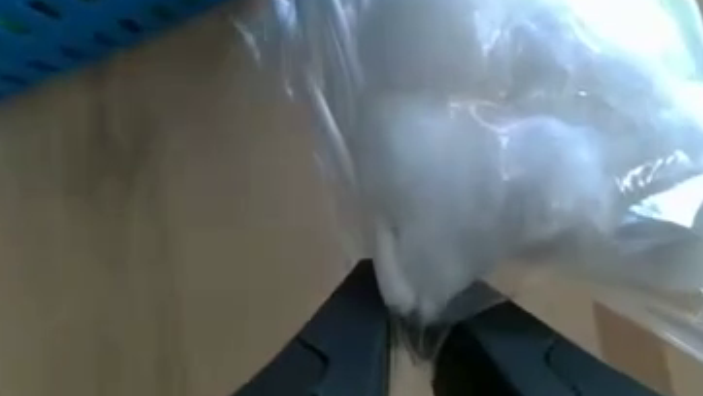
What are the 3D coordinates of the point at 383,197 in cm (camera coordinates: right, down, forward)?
(0.5, 0.0, 9.5)

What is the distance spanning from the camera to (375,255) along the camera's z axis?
9.3 cm

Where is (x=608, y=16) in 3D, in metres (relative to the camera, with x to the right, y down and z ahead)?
(0.043, -0.030, 0.103)

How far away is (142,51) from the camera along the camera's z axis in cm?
14.7

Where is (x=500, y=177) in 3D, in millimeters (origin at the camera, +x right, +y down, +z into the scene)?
(22, -3, 92)

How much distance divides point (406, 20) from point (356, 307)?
4.7 centimetres

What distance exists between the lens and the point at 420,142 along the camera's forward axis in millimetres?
95

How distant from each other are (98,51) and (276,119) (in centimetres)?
4.2

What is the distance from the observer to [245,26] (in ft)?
0.481

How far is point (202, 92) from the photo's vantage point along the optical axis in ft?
0.477

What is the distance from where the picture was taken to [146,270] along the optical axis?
14.1 centimetres

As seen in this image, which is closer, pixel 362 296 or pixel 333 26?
pixel 362 296

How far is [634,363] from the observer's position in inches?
5.22

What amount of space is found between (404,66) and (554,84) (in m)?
0.024

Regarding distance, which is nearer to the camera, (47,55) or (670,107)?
(670,107)

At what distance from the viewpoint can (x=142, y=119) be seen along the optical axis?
145mm

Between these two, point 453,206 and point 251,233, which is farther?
point 251,233

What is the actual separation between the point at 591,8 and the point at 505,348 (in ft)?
0.202

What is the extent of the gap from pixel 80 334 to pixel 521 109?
0.348 feet

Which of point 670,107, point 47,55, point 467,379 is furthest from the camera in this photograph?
point 47,55

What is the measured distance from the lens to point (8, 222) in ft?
0.474

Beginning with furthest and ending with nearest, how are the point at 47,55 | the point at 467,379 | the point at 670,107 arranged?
1. the point at 47,55
2. the point at 670,107
3. the point at 467,379
